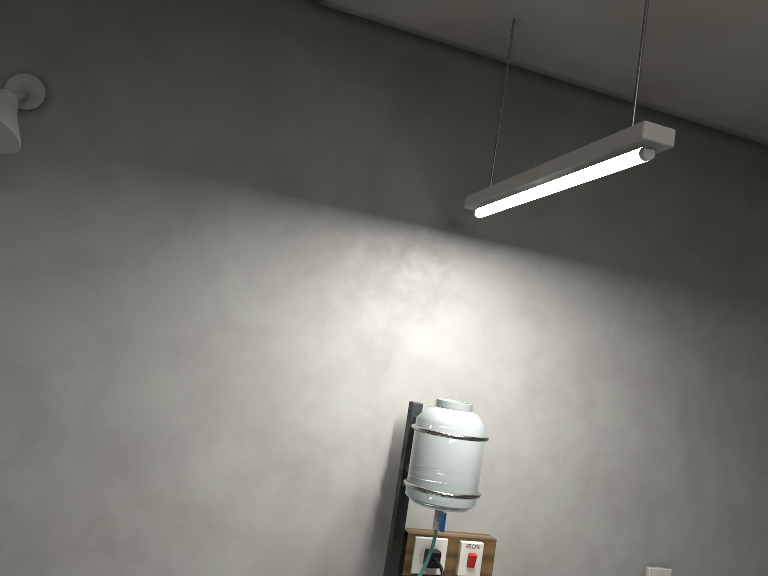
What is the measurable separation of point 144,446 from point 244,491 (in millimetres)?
250

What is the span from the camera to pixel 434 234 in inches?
68.56

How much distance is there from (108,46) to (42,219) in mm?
420

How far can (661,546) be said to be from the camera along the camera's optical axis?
1.909m

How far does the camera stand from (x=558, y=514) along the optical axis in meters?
1.811

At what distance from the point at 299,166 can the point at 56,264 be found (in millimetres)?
592

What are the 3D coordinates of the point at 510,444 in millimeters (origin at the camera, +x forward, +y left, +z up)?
(1778, -336, -416)

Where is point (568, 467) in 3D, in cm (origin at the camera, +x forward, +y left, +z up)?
(182.9, -50.4, -49.1)

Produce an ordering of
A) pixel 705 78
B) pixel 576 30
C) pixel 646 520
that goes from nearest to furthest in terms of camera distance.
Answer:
pixel 576 30, pixel 705 78, pixel 646 520

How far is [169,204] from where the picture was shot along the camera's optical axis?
154.0 cm

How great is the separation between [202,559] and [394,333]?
27.13 inches

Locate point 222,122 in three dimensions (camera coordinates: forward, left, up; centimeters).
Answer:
(158.7, 38.3, 39.3)

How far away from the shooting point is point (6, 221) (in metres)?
1.434

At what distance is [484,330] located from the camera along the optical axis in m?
1.772

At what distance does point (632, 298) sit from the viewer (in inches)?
75.68

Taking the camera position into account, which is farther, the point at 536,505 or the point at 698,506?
the point at 698,506

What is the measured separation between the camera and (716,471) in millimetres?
1983

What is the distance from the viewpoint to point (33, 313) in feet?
4.728

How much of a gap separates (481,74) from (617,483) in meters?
1.192

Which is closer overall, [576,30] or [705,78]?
[576,30]

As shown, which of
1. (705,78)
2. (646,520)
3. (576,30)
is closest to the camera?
(576,30)

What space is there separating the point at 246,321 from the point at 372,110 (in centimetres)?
62.1
